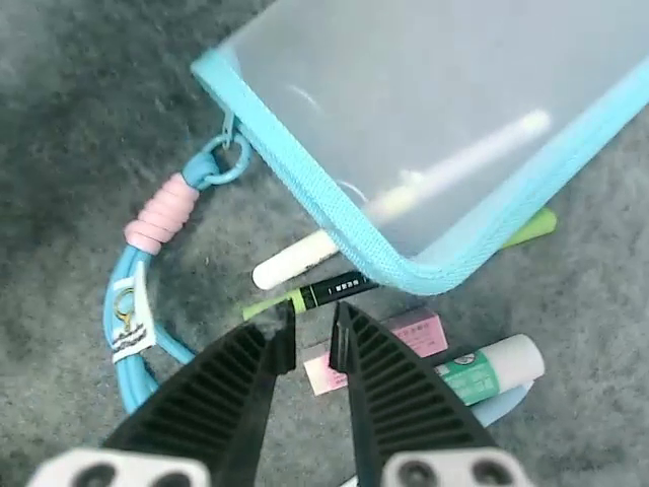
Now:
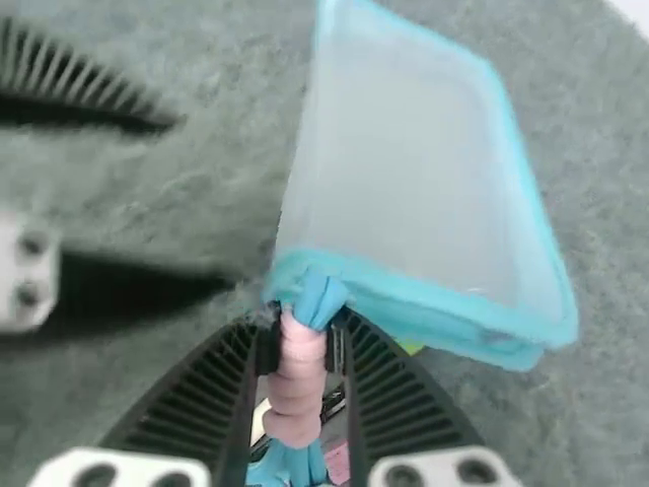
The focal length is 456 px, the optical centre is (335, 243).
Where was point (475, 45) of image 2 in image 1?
out of view
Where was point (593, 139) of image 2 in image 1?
out of view
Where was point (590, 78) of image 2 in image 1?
out of view
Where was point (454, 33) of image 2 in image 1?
out of view
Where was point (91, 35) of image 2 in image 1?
out of view
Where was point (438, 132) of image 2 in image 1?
out of view
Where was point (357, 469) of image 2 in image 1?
on the gripper
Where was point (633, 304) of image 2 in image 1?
out of view
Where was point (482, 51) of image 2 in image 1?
out of view
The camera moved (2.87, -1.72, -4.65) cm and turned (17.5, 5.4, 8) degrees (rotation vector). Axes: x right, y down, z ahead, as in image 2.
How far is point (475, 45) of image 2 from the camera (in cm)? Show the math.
In image 1: out of view, so can't triangulate
Depth by eye ≈ 31.8 cm
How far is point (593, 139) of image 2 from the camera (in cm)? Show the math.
In image 1: out of view, so can't triangulate
Depth by eye ≈ 32.1 cm
